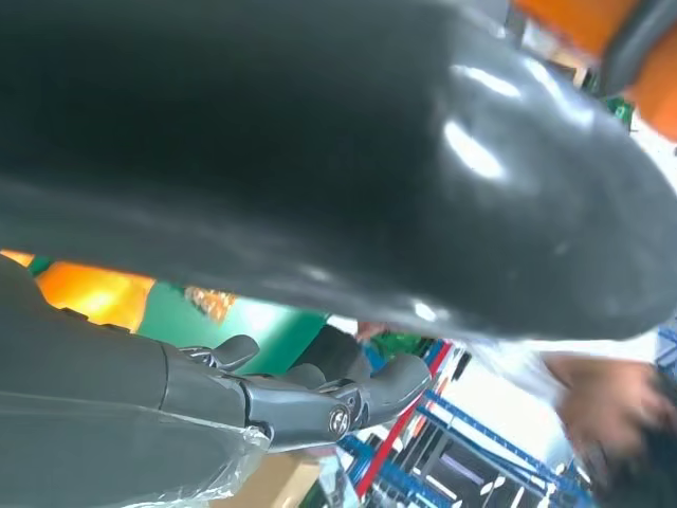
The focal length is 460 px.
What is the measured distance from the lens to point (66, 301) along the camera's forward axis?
0.993ft

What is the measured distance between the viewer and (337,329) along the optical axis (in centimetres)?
91.8

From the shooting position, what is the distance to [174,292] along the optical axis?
0.473 m

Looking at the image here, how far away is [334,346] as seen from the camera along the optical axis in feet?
2.947

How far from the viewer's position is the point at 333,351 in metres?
0.894

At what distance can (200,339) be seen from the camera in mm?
556
